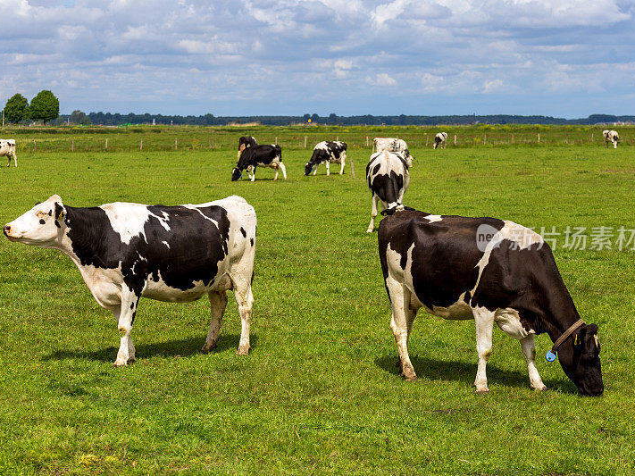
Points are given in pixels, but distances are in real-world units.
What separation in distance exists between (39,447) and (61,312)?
640cm

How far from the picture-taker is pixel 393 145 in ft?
145

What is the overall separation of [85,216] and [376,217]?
15974 millimetres

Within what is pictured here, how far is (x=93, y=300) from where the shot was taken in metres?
14.0

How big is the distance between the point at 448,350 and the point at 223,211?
13.6ft

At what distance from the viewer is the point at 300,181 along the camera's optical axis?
38.2m

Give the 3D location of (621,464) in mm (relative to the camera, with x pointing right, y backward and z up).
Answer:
(3003, -6885, -2244)

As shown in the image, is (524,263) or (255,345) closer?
(524,263)

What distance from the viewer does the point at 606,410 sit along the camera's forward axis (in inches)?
327

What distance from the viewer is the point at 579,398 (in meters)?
8.64

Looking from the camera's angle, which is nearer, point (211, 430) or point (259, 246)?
point (211, 430)

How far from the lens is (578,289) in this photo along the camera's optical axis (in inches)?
578

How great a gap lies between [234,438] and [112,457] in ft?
4.22

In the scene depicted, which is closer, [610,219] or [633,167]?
[610,219]

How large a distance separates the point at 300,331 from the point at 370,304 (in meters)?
2.21

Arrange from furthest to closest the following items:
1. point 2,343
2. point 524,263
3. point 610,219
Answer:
point 610,219 > point 2,343 > point 524,263

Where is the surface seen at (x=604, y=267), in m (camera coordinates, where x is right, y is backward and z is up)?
(6.88, -16.71, -0.71)

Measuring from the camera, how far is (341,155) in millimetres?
43782

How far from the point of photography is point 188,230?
10.2m

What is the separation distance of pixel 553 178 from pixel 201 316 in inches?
1175

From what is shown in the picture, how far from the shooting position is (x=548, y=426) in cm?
782

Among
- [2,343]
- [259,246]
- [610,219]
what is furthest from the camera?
[610,219]

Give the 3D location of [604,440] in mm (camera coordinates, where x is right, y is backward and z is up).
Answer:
(3069, -7451, -2170)
